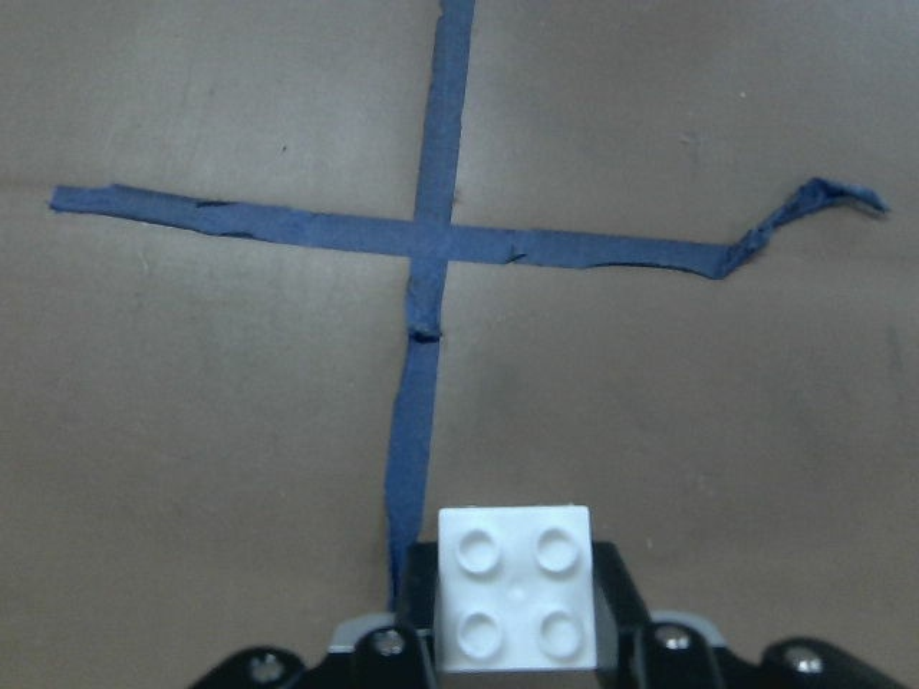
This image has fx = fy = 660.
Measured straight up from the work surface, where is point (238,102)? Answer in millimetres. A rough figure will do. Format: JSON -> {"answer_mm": 0}
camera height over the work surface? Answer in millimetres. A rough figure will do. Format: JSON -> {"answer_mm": 167}
